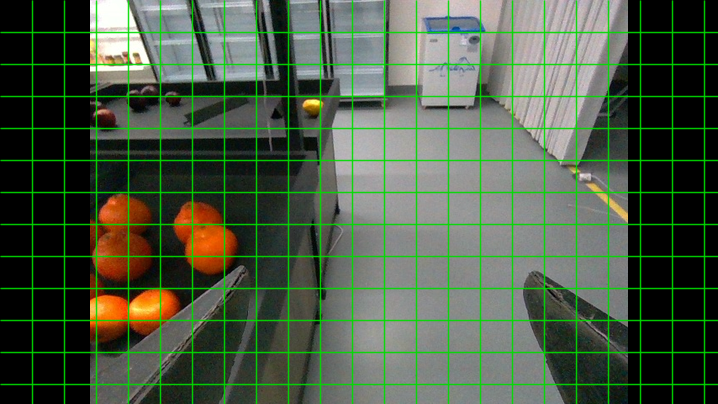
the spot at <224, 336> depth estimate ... 3.3 in.
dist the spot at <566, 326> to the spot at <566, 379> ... 0.5 in.
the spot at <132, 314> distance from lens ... 20.4 in.
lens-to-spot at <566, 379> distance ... 3.2 in.
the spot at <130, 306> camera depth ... 21.0 in.
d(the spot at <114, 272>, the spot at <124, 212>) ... 7.0 in.
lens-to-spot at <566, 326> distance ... 3.2 in.
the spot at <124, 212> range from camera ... 28.8 in.
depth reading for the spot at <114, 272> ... 23.9 in.
